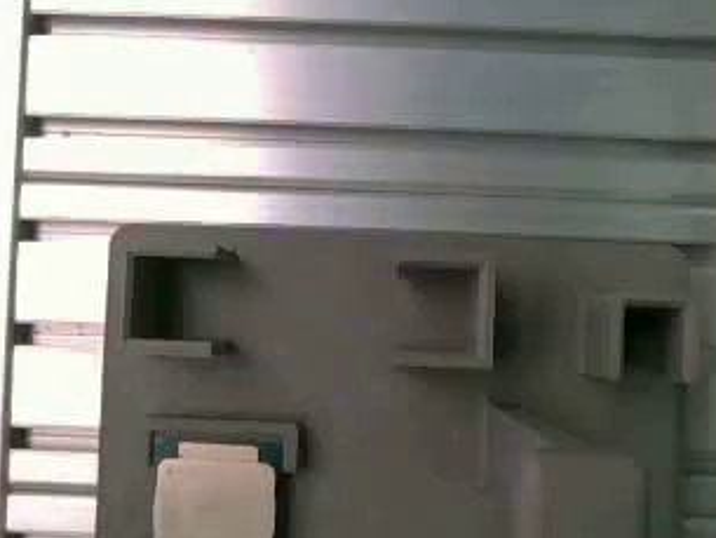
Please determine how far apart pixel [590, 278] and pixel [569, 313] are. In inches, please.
0.6
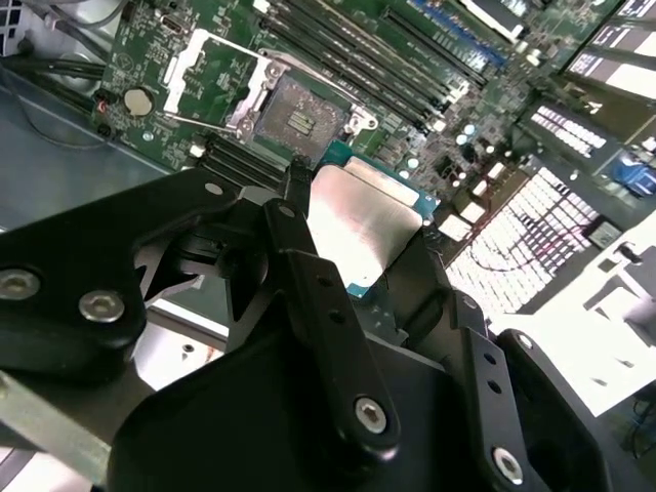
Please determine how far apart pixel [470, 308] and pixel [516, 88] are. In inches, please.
9.9
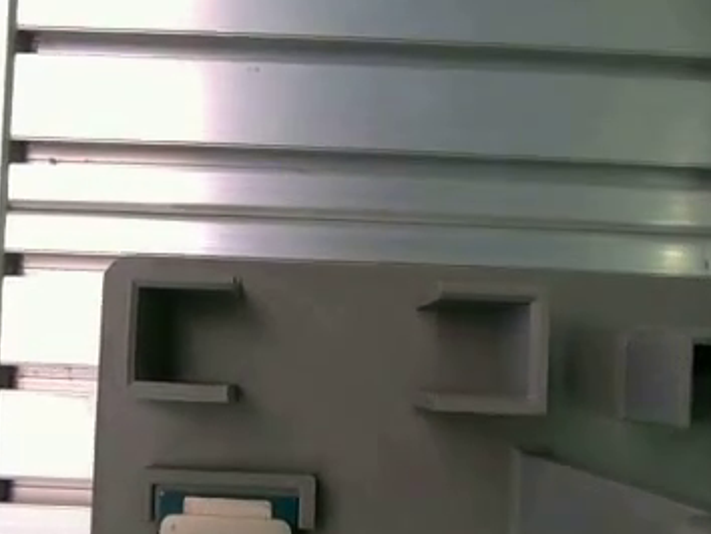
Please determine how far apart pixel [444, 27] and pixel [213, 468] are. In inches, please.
6.9
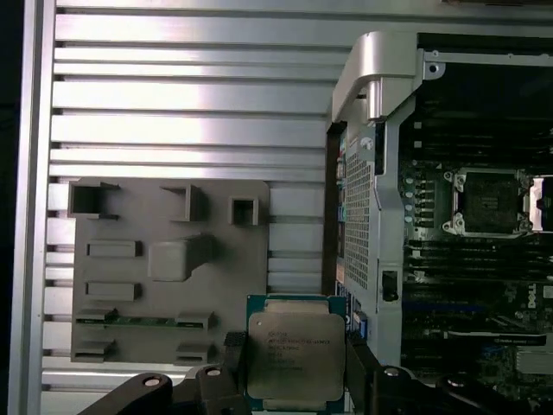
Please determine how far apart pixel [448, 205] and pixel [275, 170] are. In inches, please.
7.6
